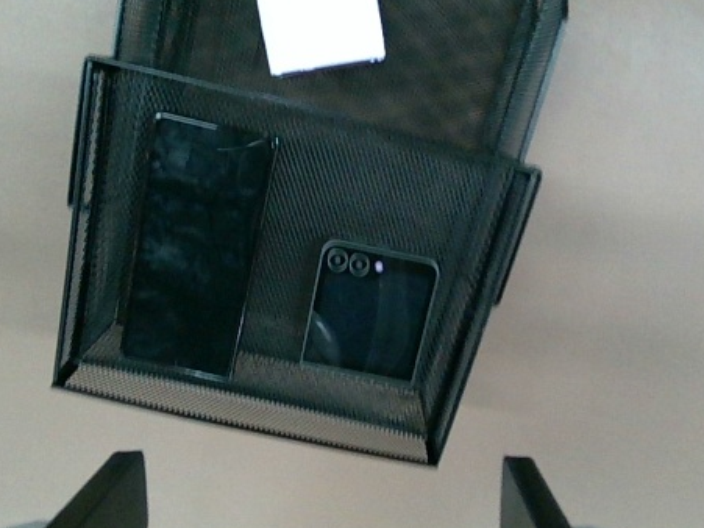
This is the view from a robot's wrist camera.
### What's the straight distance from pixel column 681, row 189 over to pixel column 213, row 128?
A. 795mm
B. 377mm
B

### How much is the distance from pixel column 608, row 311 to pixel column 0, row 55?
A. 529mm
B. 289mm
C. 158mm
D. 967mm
A

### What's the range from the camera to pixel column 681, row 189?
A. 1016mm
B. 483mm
B

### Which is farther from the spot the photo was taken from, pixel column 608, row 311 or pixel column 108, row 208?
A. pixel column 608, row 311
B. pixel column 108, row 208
A

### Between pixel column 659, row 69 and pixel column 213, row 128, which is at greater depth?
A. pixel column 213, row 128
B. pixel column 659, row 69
B

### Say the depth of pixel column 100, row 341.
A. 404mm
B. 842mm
A

